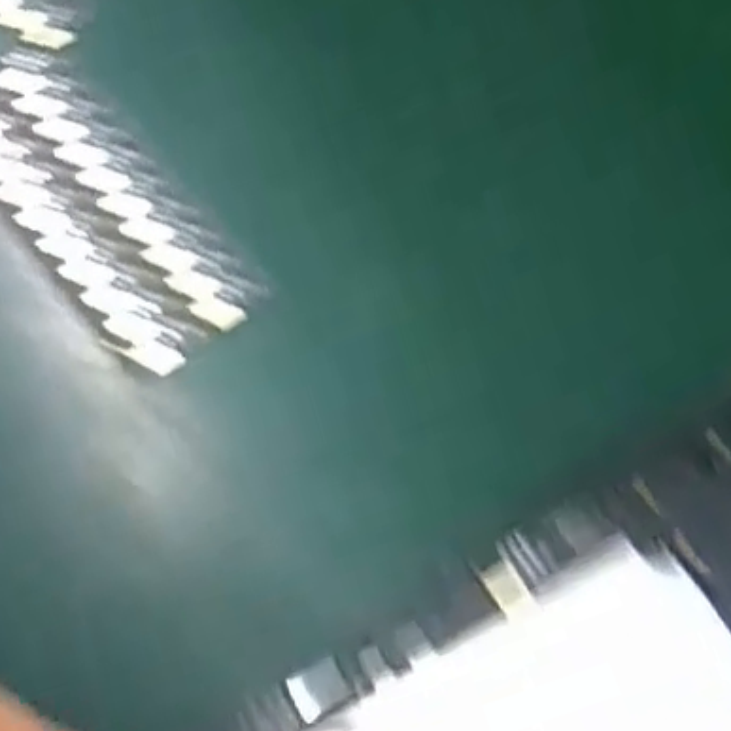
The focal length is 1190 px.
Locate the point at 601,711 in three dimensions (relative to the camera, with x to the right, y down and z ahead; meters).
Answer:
(0.049, 0.073, 0.259)

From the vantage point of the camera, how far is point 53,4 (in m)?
0.34

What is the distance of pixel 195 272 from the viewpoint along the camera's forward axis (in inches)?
12.34

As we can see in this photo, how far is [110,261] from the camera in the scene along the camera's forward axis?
0.32m

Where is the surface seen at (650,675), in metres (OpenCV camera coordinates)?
(0.060, 0.066, 0.262)

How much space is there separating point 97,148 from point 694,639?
0.20 meters

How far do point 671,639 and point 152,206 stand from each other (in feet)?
0.56

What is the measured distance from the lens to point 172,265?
315 millimetres

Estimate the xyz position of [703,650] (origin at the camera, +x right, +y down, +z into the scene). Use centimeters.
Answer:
(7.2, 6.1, 26.4)

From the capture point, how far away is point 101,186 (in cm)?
32.3

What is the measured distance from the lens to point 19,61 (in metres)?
0.34

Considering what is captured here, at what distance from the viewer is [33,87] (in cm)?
33.2

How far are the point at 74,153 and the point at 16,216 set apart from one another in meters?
0.02

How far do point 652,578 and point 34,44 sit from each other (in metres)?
0.22

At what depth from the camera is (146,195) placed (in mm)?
320

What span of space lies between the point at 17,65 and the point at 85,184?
0.04 metres

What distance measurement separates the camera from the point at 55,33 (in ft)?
1.13
